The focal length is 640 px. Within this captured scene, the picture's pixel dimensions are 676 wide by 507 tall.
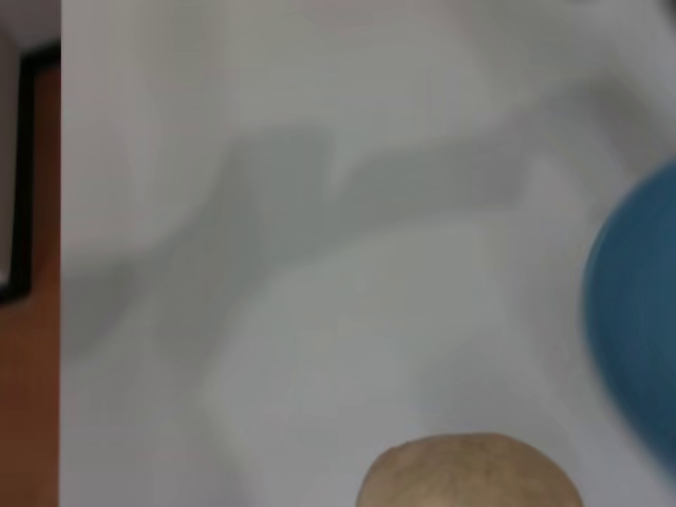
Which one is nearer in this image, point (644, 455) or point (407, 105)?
point (644, 455)

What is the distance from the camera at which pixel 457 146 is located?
41.9cm

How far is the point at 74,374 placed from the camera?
1.303 ft

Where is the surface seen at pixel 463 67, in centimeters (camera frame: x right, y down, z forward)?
(8.3, -13.3, 45.3)

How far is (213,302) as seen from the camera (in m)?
0.402

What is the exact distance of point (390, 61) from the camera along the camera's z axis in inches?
18.70

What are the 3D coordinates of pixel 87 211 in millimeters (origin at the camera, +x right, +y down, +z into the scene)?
(-188, -32, 471)

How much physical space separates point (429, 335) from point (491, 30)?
24.2 centimetres

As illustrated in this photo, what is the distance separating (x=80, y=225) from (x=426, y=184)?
0.820 feet

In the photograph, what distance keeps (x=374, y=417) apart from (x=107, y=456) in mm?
152

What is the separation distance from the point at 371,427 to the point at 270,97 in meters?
0.270

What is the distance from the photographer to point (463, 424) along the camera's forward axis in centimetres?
32.7

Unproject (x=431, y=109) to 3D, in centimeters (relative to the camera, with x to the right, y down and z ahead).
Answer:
(5.9, -10.0, 44.1)

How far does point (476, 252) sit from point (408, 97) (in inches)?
5.42

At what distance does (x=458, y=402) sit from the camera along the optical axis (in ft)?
1.093

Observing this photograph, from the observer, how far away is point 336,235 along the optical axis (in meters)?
0.408

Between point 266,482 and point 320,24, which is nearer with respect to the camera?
point 266,482

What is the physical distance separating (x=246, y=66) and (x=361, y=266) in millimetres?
221

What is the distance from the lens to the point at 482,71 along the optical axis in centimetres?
44.8

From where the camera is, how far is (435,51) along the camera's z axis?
0.467 metres
